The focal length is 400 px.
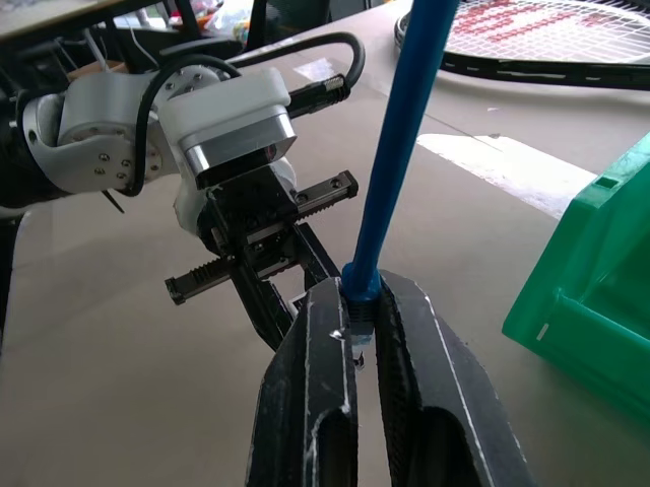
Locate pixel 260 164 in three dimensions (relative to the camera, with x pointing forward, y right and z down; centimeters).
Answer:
(17.6, -2.6, -3.5)

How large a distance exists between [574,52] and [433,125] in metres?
0.177

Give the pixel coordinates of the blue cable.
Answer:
(391, 194)

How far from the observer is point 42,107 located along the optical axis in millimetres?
221

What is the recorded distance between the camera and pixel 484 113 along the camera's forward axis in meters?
0.380

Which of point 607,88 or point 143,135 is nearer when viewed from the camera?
point 143,135

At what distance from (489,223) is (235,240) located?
0.593 ft

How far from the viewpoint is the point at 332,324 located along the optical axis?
2.91 inches

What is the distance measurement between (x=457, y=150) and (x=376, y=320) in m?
0.293

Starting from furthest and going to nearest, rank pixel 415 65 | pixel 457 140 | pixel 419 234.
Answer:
pixel 457 140 → pixel 419 234 → pixel 415 65

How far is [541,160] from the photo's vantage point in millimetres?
313

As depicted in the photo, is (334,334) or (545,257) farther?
(545,257)

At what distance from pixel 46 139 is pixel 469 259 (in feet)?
0.842

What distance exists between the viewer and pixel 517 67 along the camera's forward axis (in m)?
0.405

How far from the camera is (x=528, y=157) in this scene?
12.51 inches

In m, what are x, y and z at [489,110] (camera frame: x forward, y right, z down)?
(0.382, 0.162, -0.128)

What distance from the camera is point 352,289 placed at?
0.286 feet

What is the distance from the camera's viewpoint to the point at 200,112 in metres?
0.150
